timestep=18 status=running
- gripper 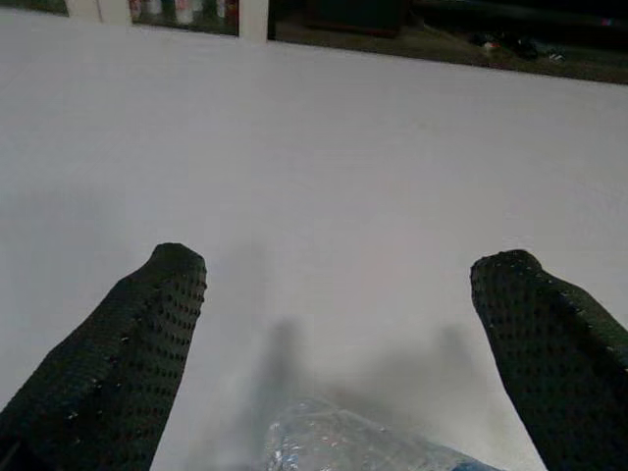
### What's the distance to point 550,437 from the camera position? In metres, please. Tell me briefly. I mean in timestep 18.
Close to 0.072 m.

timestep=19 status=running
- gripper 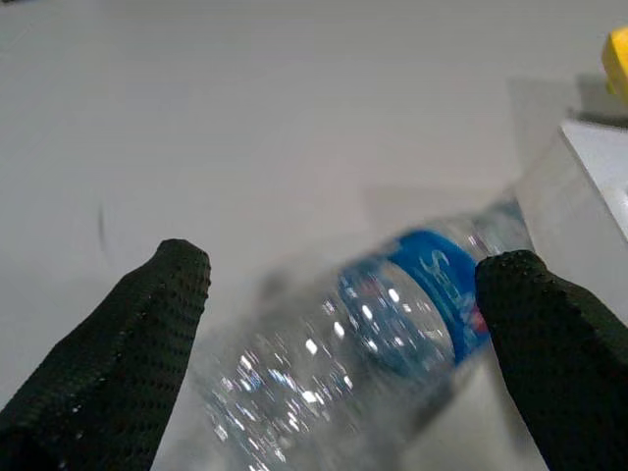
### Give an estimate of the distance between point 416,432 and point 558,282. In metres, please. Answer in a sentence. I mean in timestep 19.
They're about 0.087 m apart.

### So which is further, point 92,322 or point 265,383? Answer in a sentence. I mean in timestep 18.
Point 265,383 is further.

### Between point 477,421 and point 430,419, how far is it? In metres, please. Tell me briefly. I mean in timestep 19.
About 0.016 m apart.

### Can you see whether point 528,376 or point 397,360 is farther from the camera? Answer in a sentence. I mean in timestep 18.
Point 397,360 lies farther out.

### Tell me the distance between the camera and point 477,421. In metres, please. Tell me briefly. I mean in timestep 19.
Looks like 0.139 m.

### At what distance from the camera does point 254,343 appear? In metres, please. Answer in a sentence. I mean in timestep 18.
The camera is 0.186 m from point 254,343.

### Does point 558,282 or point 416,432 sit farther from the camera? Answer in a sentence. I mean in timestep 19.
That's point 416,432.

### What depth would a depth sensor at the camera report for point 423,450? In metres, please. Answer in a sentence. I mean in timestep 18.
I'd estimate 0.122 m.

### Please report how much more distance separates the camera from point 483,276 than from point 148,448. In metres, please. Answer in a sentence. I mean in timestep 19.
It's 0.027 m deeper.

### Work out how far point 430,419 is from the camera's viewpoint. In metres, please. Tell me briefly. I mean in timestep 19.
0.140 m from the camera.

